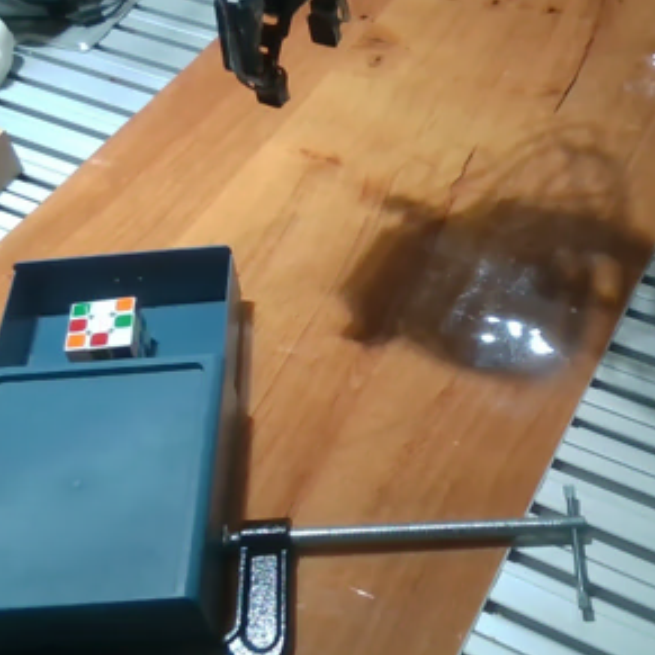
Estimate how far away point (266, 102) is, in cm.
80.6
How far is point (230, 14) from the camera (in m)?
0.74
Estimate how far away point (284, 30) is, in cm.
77.5
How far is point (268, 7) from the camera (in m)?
0.76
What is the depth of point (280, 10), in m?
0.77
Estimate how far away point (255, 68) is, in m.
0.76
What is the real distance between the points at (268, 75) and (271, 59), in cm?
1.7
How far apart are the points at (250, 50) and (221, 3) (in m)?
0.04
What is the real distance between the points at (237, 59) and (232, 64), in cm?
0.5
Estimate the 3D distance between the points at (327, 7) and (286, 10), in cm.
8.2
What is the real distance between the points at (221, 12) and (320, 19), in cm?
13.3
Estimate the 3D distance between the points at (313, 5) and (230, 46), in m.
0.12
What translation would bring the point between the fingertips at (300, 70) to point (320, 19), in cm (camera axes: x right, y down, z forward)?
1.6, -4.5, 0.8
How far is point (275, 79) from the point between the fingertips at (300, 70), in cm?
5.5
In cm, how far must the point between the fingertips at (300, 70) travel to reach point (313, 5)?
5.5
